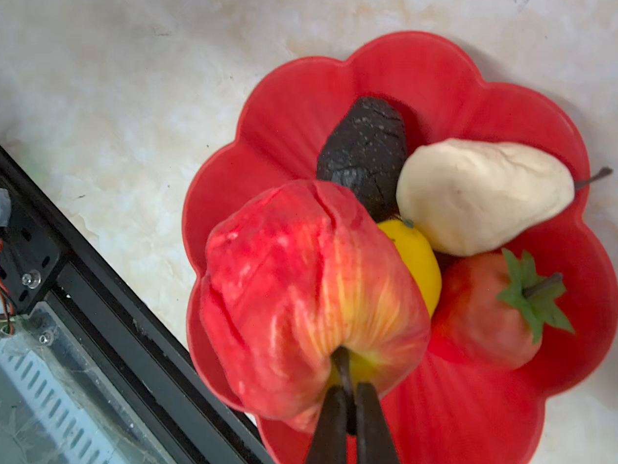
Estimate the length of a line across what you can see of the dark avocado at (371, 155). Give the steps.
Actual size: about 4.8 cm
Endpoints: (335, 128), (399, 175)
Apparent size = sqrt((399 - 335)^2 + (175 - 128)^2) = 79 px
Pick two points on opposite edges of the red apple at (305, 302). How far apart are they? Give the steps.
Actual size: about 5.4 cm
Endpoints: (214, 347), (399, 256)
Apparent size = sqrt((399 - 214)^2 + (347 - 256)^2) = 206 px
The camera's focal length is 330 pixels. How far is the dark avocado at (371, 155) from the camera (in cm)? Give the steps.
Depth = focal length * actual size / apparent size = 330 * 4.8 / 79 = 20.1 cm
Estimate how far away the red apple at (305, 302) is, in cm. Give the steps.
Depth = focal length * actual size / apparent size = 330 * 5.4 / 206 = 8.7 cm
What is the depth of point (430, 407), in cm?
20.6
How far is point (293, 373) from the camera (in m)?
0.079
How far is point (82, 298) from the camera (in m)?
0.295
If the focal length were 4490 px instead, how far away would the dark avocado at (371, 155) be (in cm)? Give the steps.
Depth = focal length * actual size / apparent size = 4490 * 4.8 / 79 = 272.8 cm
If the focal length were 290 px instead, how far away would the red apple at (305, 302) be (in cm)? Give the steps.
Depth = focal length * actual size / apparent size = 290 * 5.4 / 206 = 7.6 cm
